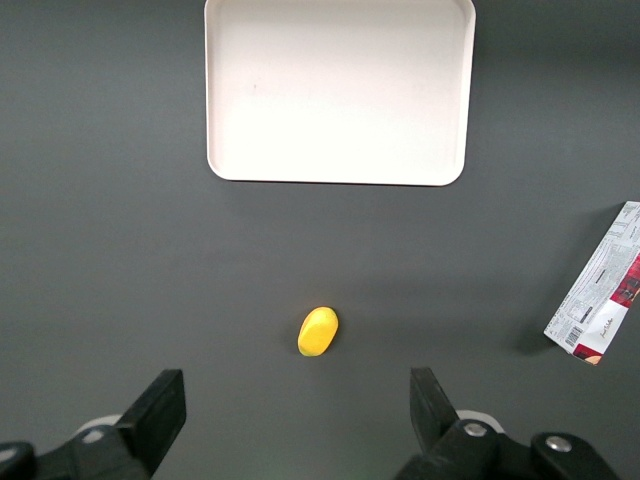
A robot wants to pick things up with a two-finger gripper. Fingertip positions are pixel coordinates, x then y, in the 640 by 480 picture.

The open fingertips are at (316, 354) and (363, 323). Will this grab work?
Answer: No

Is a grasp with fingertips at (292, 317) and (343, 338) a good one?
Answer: Yes

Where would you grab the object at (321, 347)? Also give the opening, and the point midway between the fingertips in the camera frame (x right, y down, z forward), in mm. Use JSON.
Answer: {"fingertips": [[298, 319], [336, 338]], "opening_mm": 68, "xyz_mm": [-8, 131, 606]}

